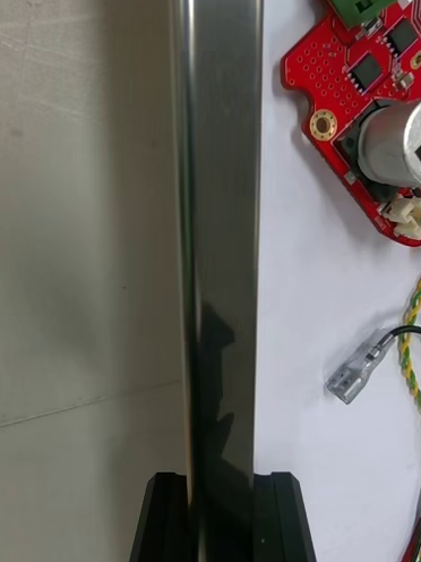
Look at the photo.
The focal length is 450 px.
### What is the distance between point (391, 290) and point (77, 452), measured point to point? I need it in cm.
roughly 10.9 cm

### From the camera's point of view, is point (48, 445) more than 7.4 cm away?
yep

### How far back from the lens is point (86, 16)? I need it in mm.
roughly 93 mm

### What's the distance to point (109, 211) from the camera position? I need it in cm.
roughly 11.0 cm

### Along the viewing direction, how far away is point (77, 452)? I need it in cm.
roughly 13.2 cm

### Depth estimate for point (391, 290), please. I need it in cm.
roughly 14.5 cm

